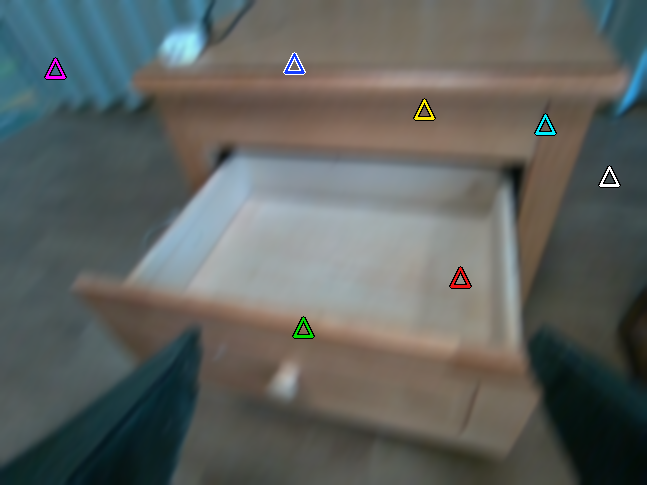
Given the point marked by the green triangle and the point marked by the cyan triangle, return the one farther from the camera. Looks like the point marked by the cyan triangle.
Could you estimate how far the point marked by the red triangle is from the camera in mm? Around 427 millimeters.
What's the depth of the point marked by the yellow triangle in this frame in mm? About 378 millimeters.
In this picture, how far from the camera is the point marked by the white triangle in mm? The depth is 999 millimeters.
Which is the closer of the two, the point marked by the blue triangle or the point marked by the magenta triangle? The nearer one is the point marked by the blue triangle.
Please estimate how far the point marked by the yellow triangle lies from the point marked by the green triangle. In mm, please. They're about 236 millimeters apart.
